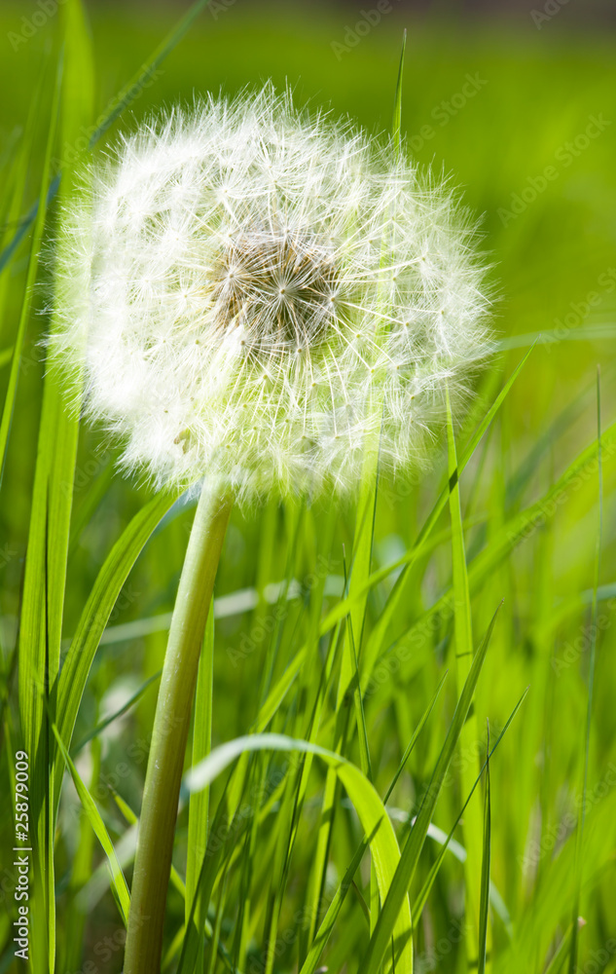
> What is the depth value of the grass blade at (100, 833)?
roughly 10.9 centimeters
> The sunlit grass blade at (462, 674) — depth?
roughly 12.1 centimeters
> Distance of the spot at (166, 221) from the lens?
roughly 12.1 centimeters
